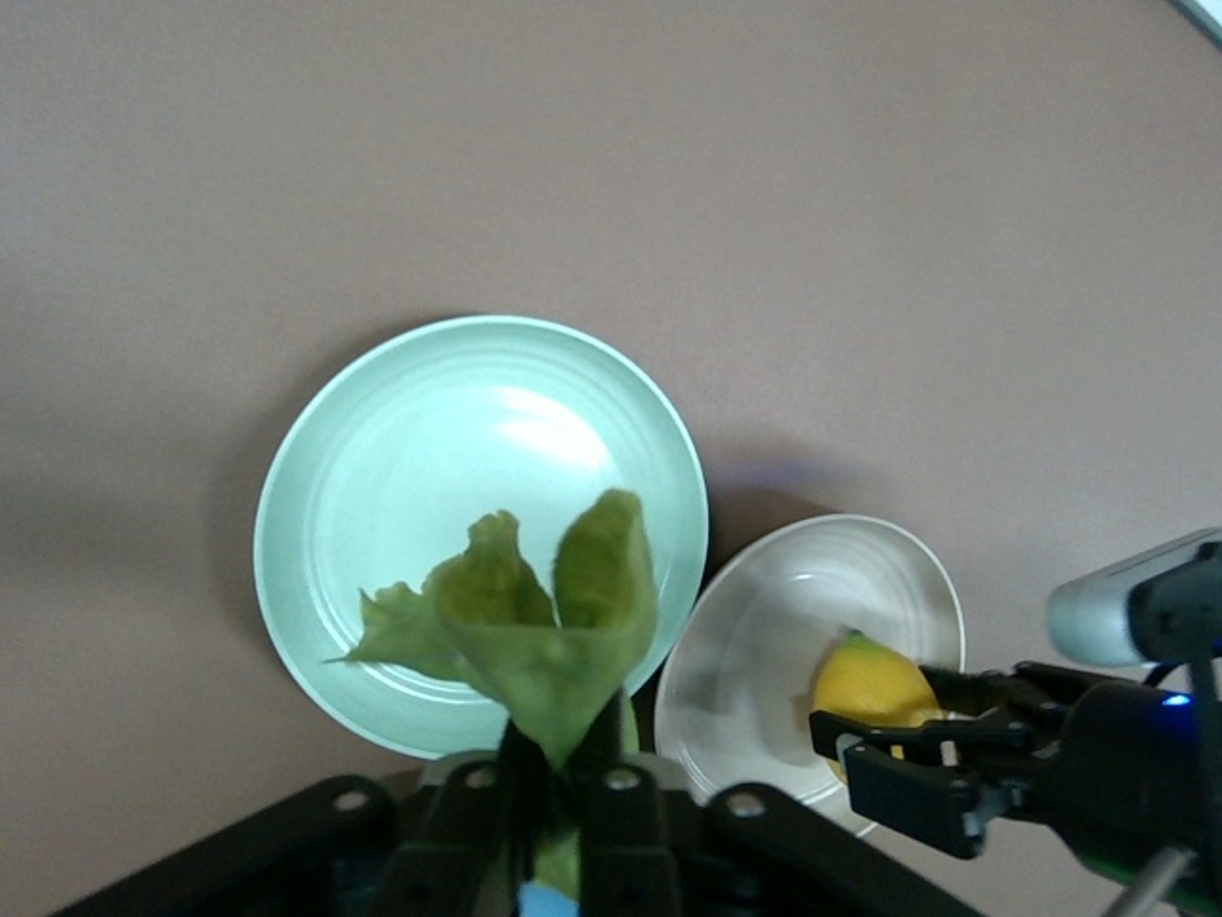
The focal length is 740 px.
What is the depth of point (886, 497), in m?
0.426
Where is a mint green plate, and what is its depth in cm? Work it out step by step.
Position in the image: (468, 419)
Edge pixels: (263, 614), (691, 443)
Size in pixels = sqrt((691 - 263)^2 + (614 - 443)^2) = 461 px
Actual size: about 19.5 cm
Depth = focal length * actual size / size in pixels = 740 * 19.5 / 461 = 31.3 cm
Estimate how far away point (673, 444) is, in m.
0.347
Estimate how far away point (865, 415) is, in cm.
41.2
